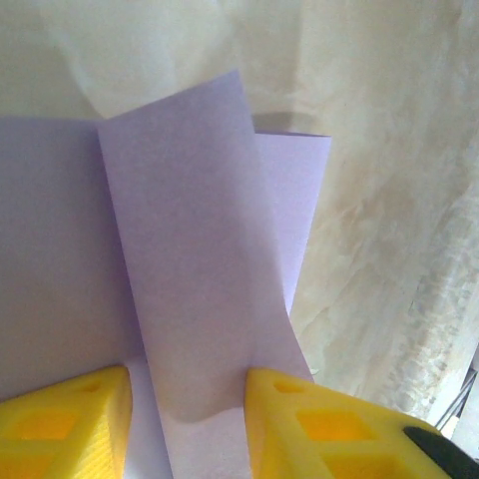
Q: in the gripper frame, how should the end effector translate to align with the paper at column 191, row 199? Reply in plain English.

Shift 0.001 m to the right and 0.048 m up.

